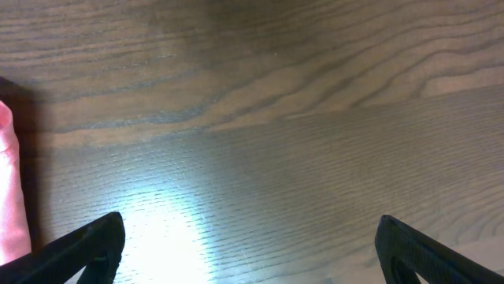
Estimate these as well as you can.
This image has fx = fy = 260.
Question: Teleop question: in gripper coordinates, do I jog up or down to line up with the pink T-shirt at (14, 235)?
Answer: It's down.

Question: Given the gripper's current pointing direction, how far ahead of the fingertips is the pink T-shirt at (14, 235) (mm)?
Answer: Approx. 88 mm.

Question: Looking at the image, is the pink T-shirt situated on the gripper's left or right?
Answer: Pretty sure it's left.

